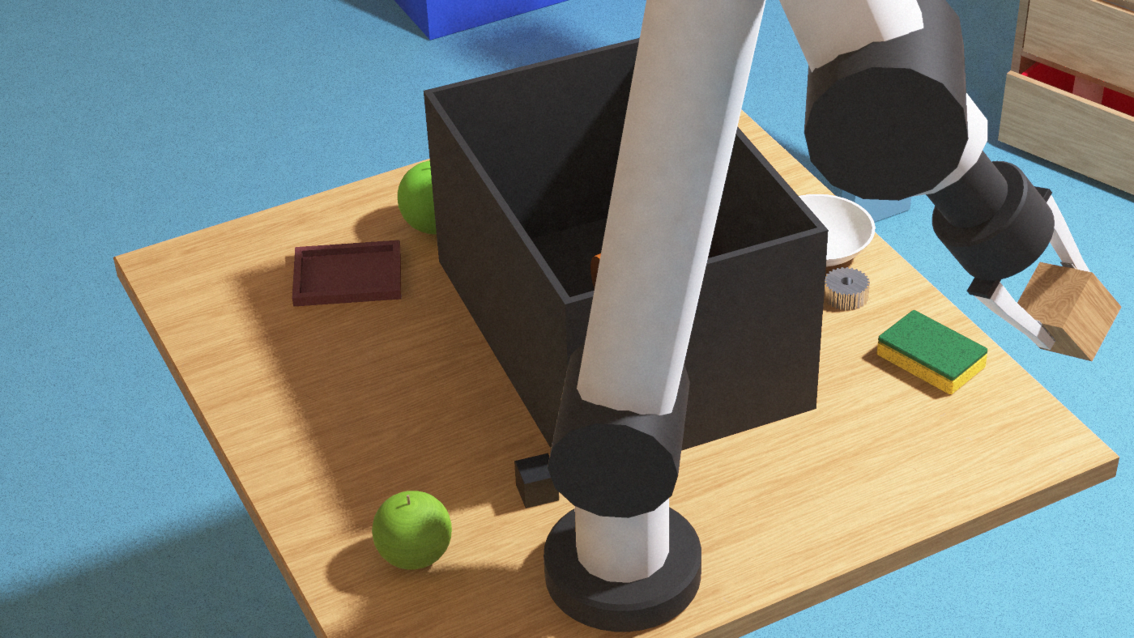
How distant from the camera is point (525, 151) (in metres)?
2.063

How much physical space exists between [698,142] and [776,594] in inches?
19.95

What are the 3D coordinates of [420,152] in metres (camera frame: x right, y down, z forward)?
(-0.274, -0.311, 3.634)

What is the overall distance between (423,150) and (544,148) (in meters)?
1.592

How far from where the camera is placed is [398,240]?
6.978 feet

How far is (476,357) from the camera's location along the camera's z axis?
1989mm

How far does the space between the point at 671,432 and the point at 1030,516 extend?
1.420 metres

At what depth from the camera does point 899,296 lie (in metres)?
2.044

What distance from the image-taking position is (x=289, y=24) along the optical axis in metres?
4.009

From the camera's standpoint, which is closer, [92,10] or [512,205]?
[512,205]

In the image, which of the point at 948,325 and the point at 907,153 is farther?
the point at 948,325

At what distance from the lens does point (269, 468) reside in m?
1.871

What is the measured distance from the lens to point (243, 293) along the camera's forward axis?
2.082m

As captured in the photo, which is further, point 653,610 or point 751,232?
point 751,232

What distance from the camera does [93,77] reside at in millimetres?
3874

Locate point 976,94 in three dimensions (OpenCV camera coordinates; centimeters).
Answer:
(78.6, -43.2, 372.9)

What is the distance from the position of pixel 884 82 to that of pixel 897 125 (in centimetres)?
3.4
